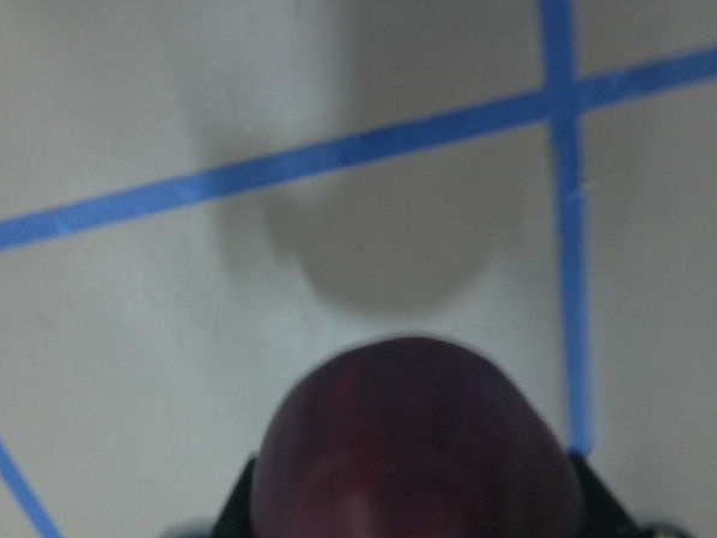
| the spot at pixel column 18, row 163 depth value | 17.5 cm |
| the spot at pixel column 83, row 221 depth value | 18.2 cm |
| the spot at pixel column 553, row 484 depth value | 13.3 cm |
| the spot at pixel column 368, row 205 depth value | 18.1 cm |
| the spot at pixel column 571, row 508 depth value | 13.1 cm |
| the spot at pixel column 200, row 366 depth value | 20.5 cm |
